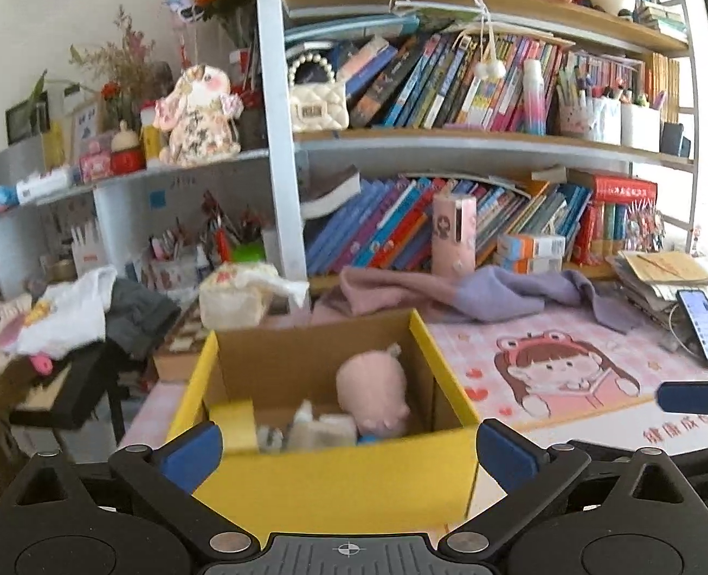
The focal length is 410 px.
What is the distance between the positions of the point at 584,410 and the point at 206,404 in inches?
17.61

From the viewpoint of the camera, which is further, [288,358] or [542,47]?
[542,47]

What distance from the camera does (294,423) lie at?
0.411 meters

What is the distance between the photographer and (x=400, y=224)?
2.622ft

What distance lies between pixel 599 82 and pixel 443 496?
0.908 m

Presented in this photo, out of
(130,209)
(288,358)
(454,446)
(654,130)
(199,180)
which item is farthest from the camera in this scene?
(199,180)

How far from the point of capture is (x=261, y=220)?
0.867 metres

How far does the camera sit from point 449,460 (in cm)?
27.3

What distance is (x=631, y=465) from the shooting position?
2.81 inches

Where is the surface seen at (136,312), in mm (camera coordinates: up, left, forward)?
(-40, 399, 666)

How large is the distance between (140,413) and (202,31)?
80.3 cm

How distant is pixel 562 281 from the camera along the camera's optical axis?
71.6cm

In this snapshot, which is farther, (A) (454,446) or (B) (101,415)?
(B) (101,415)

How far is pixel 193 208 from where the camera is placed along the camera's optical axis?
0.958 m

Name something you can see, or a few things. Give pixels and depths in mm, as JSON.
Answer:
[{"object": "pink plush toy", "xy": [373, 392], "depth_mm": 407}, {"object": "pink cartoon-printed desk mat", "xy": [593, 386], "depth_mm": 481}, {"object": "open yellow cardboard box", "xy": [327, 473], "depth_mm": 262}]

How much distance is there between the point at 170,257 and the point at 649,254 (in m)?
1.067

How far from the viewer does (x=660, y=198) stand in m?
0.834

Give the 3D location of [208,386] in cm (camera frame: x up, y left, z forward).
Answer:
(-9.8, 14.9, 38.4)
